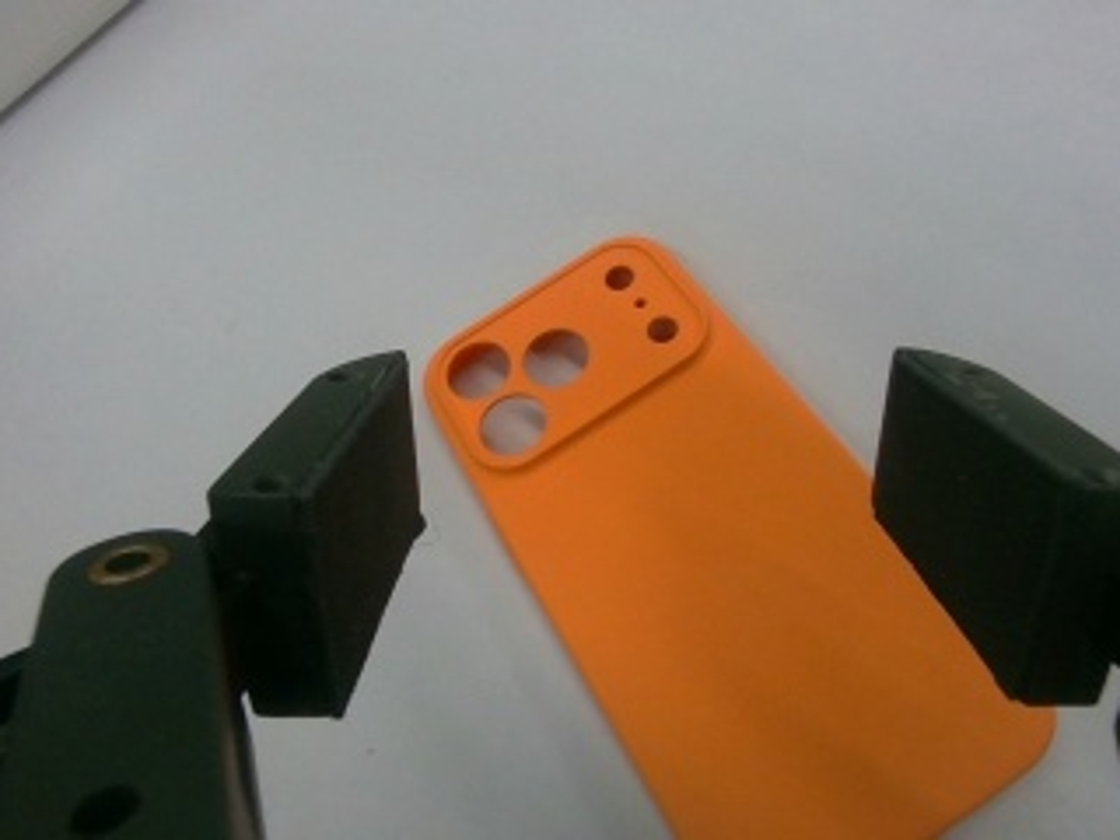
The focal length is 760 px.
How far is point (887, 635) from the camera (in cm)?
15.2
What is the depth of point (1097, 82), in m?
0.209
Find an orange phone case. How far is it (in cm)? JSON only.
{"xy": [813, 719], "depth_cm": 14.8}
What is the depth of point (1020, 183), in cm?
20.0
